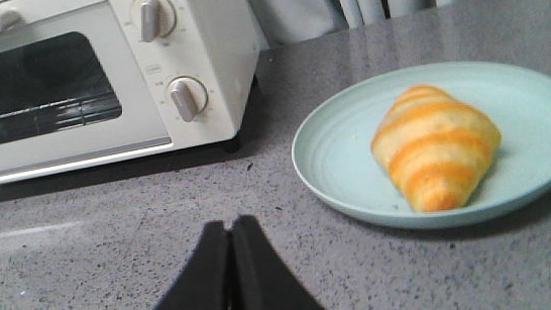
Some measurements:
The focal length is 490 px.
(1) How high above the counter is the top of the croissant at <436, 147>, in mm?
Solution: 54 millimeters
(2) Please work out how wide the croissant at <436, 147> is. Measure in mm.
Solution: 78 millimeters
